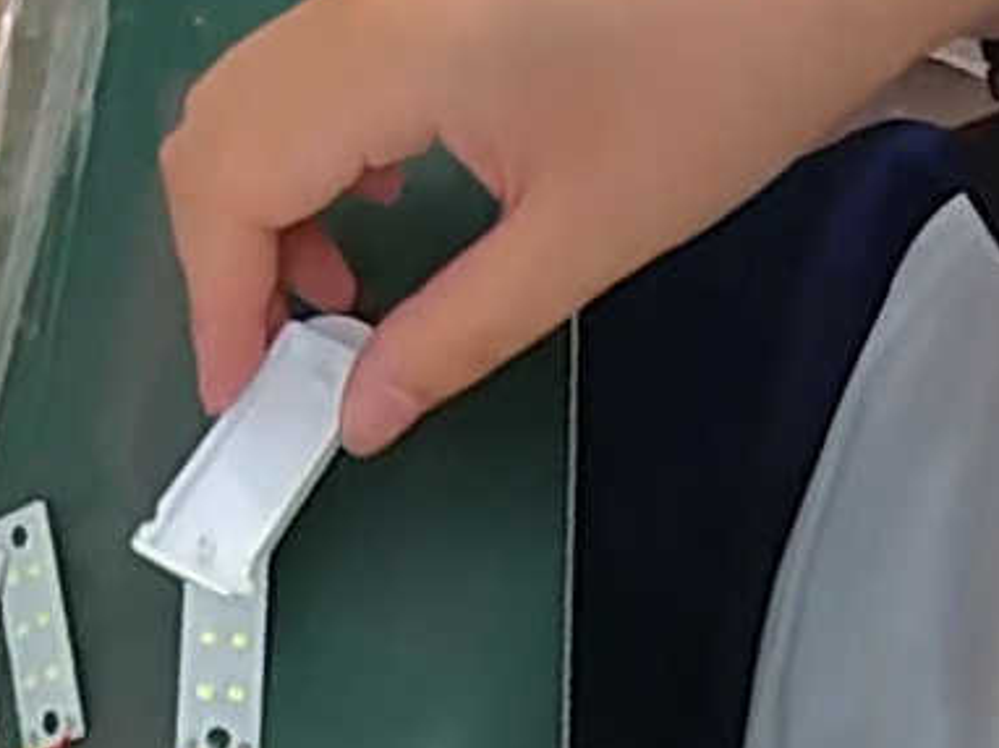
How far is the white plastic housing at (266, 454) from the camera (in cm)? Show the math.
Endpoints: (347, 316), (183, 582)
Actual size ≈ 5.5 cm
Size in the image = √((347 − 183)² + (582 − 316)²) = 312 px
Focal length ≈ 1630 px
Distance = focal length × actual size ÷ size in the image = 1630 × 5.5 ÷ 312 = 28.7 cm
